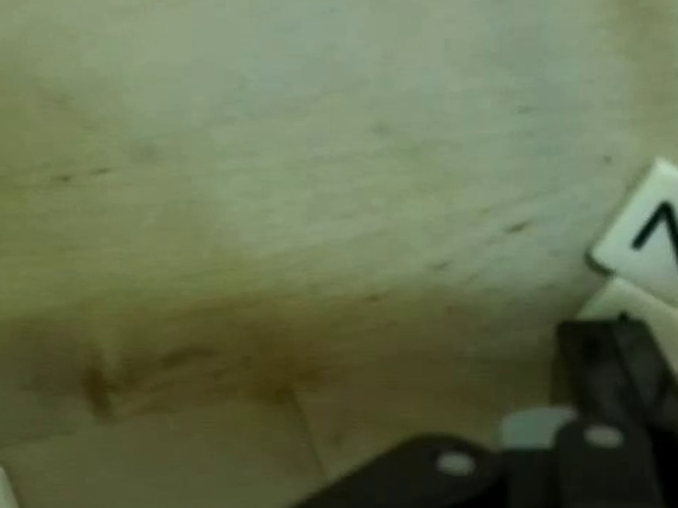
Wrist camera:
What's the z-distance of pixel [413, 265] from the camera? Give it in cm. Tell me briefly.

Pixel [413, 265] sits about 16.8 centimeters away.

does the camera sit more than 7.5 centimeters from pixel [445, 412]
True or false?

True

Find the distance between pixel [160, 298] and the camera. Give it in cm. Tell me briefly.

I'd estimate 17.3 centimeters.

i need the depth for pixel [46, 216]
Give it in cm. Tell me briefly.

I'd say 16.8 centimeters.

